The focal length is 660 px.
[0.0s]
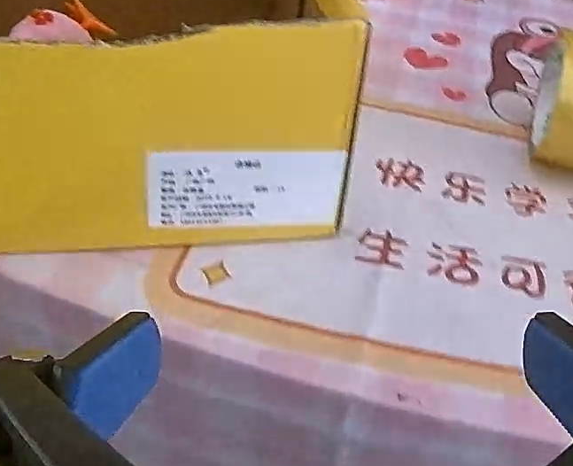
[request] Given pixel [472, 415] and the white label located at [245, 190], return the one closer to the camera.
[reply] Pixel [472, 415].
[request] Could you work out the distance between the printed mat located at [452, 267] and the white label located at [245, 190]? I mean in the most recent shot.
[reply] 10.7 centimetres.
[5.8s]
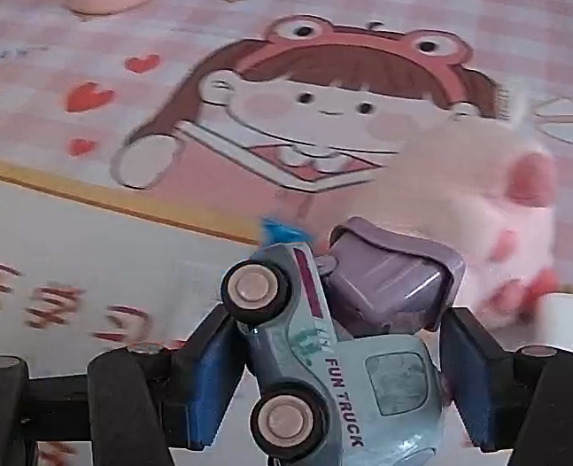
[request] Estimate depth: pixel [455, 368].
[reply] 11.7 centimetres.
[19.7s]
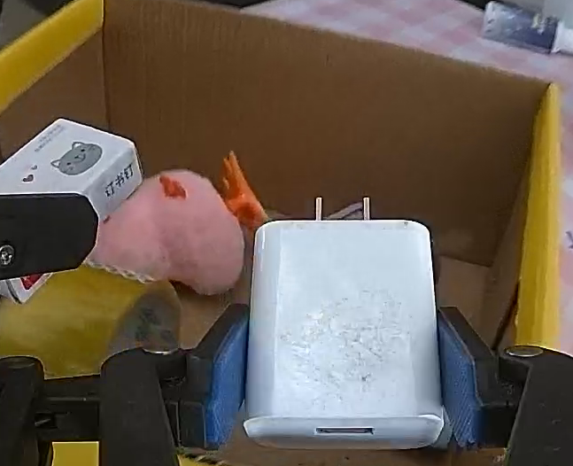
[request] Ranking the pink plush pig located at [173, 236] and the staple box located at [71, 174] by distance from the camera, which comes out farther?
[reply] The pink plush pig.
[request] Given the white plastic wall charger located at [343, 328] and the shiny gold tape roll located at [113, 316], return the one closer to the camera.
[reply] The white plastic wall charger.
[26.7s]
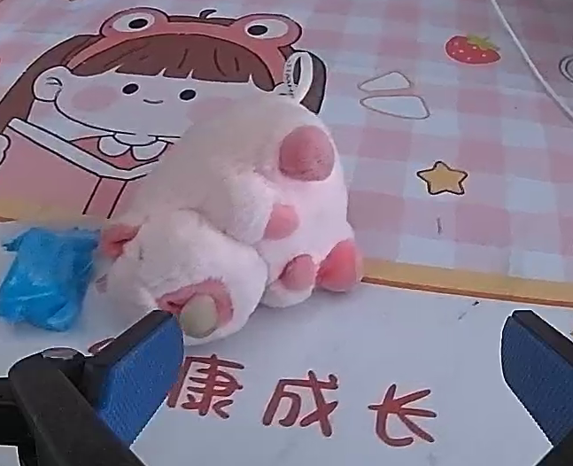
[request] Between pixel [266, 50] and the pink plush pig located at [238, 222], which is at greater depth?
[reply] Pixel [266, 50].
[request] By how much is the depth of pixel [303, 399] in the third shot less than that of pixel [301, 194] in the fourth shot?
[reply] 11.5 centimetres.
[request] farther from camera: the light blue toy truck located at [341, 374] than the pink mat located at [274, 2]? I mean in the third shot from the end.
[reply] Nope.
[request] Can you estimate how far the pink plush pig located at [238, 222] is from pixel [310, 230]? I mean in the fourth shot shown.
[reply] 3.0 centimetres.
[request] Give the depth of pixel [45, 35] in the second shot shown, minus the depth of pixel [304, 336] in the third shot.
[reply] 32.7 centimetres.
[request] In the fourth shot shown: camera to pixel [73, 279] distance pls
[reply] 26.3 centimetres.
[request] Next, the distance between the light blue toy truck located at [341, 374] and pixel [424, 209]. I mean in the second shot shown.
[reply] 12.3 centimetres.
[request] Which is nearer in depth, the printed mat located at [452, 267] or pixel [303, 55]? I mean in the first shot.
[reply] Pixel [303, 55].
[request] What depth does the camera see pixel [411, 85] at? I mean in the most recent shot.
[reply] 38.6 centimetres.
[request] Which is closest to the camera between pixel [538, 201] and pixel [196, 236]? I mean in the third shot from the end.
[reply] Pixel [538, 201].
